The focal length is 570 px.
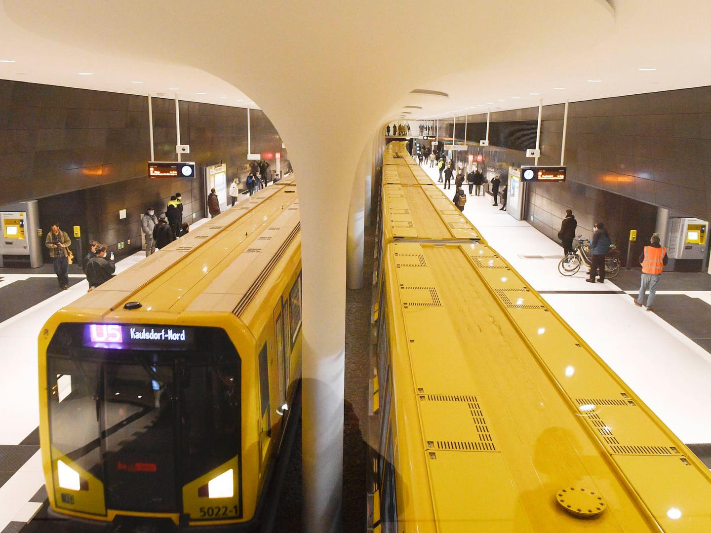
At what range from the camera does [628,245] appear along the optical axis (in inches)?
628

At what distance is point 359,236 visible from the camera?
41.7 ft

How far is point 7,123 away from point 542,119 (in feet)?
47.8

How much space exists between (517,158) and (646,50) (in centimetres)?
1726

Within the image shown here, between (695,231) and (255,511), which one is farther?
(695,231)

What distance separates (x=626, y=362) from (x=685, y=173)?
3.42m

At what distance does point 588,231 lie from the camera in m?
16.6

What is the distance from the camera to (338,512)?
5310mm

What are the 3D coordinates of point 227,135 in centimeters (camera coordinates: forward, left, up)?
(2271, 513, 525)

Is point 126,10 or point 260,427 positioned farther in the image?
point 260,427

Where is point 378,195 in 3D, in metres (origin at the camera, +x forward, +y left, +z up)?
(20.61, -0.84, 2.56)

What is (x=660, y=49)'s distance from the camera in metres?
5.06

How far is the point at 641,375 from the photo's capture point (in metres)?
8.89

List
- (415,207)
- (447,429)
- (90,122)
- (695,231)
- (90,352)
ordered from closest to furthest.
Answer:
(447,429) → (90,352) → (415,207) → (90,122) → (695,231)

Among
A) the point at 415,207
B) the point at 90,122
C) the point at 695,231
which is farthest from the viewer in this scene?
the point at 695,231

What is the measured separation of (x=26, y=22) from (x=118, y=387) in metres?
2.66

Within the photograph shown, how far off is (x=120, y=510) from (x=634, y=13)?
5.14 meters

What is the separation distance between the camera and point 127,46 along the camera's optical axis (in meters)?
4.32

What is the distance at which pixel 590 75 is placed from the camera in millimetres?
7607

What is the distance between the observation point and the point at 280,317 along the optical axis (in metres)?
5.76

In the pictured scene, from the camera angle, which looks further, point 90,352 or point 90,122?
point 90,122

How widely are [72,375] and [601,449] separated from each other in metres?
3.73

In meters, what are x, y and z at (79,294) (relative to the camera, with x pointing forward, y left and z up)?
(12.31, 6.02, -0.62)
